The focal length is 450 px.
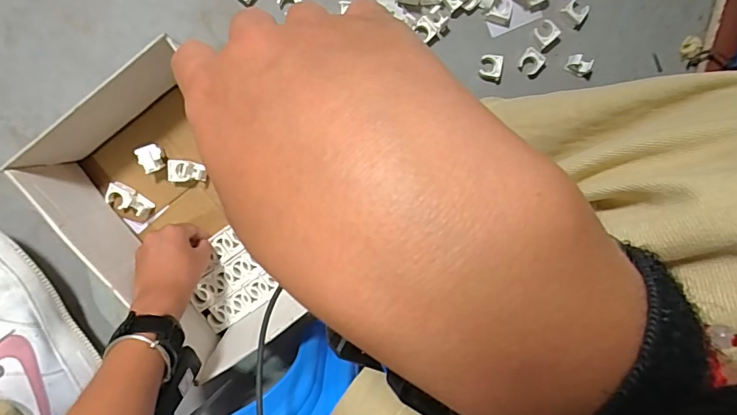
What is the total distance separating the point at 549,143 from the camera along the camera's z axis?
0.309m

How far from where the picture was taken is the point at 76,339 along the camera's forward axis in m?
0.540

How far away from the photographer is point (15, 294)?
1.621 feet

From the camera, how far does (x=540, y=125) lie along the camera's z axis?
1.030 feet

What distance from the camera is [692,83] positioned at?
221 millimetres

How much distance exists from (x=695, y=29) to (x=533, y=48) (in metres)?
0.221

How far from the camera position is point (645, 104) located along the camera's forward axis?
24.4 centimetres

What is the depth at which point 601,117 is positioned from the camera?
0.268 meters

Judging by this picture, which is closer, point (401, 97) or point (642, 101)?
point (401, 97)

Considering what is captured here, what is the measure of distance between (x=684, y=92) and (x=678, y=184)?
9.3 centimetres

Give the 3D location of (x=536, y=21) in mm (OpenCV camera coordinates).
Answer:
(215, -238, 571)

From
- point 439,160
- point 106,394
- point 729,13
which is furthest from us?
point 729,13

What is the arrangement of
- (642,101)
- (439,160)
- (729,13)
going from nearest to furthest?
(439,160) < (642,101) < (729,13)

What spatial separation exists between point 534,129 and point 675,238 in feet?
0.583

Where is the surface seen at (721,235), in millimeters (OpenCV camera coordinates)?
(117, 9, 148)

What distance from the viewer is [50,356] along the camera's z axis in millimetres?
510

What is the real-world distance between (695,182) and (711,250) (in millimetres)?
24

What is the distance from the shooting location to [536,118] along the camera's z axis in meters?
0.319

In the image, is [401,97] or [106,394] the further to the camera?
[106,394]

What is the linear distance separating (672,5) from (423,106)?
2.185 ft

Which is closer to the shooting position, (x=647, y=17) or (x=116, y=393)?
(x=116, y=393)

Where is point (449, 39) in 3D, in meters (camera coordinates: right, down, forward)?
(0.104, -0.214, 0.571)
